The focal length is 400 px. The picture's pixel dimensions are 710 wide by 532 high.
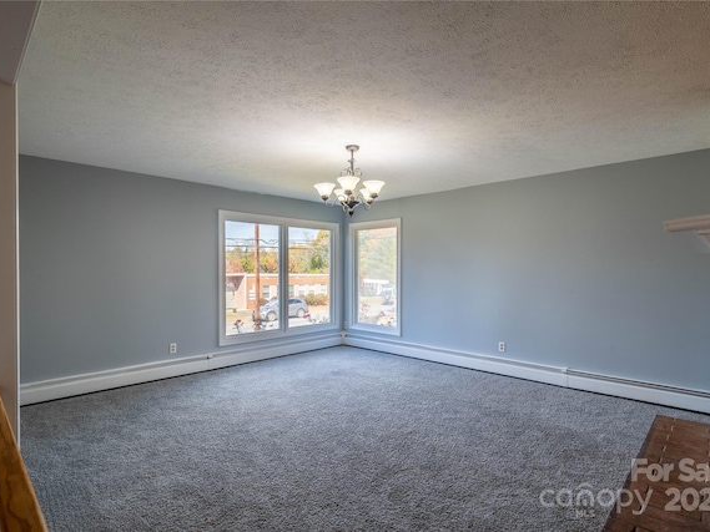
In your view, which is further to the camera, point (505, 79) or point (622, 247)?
point (622, 247)

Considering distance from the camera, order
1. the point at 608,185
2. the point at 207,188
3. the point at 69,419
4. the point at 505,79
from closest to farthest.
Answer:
the point at 505,79 < the point at 69,419 < the point at 608,185 < the point at 207,188

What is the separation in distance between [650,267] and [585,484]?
101 inches

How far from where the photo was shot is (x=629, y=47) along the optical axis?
2.07m

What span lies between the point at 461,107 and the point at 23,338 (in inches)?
181

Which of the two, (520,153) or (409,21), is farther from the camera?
(520,153)

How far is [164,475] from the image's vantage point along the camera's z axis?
266cm

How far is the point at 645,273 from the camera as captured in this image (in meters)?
4.08

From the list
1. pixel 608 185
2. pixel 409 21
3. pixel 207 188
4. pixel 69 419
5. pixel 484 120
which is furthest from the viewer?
pixel 207 188

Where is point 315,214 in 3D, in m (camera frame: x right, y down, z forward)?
(-0.66, -0.85, 6.64)

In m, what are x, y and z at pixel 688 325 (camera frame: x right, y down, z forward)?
(3.22, 0.58, 3.84)

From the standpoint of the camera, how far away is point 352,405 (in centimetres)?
399

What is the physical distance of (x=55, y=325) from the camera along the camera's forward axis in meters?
4.23

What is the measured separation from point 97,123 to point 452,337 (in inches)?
185

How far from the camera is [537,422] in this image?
3513 millimetres

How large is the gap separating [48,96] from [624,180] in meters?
5.10

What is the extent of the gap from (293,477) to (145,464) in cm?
107

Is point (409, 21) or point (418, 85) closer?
point (409, 21)

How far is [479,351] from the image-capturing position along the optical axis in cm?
534

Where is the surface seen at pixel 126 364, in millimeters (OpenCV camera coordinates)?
(-2646, 1141, 4695)

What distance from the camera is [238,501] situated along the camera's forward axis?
7.79 ft

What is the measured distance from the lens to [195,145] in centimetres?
368

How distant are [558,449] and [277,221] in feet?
15.3
